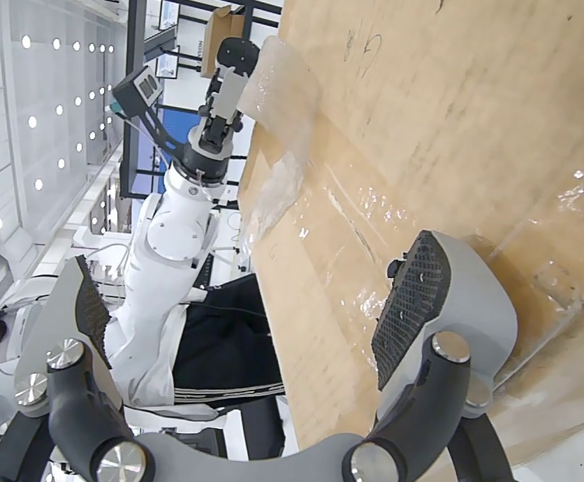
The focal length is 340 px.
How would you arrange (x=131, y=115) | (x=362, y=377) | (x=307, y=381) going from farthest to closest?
(x=131, y=115) > (x=307, y=381) > (x=362, y=377)

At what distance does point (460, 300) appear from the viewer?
0.079 m

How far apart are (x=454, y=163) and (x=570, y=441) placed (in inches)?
8.58

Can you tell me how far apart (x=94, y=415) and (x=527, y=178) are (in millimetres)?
109

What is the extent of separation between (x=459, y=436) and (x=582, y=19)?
0.094 m

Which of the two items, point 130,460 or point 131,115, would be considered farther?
point 131,115

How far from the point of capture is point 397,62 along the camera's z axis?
133 mm

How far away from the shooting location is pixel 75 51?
14.846 feet

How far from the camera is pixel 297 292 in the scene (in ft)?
0.700

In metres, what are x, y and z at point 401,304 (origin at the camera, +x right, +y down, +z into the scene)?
(0.028, 0.017, 0.092)

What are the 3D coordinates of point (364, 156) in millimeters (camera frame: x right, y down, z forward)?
(32, -39, 158)

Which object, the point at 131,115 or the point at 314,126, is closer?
the point at 314,126

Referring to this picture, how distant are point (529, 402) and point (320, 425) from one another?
4.22 inches

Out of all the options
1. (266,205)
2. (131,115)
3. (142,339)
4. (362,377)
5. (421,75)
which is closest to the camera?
(421,75)

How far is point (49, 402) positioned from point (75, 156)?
5697 mm

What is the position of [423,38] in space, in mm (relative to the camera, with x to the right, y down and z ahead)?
(46, -71, 119)

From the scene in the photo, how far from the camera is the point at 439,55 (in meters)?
0.111

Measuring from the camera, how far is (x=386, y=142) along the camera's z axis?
5.59 inches

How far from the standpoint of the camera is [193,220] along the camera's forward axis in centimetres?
43.3

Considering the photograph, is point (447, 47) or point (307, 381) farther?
point (307, 381)

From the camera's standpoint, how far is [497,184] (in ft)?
0.295

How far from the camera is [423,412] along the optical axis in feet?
0.214

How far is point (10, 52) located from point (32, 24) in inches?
23.28
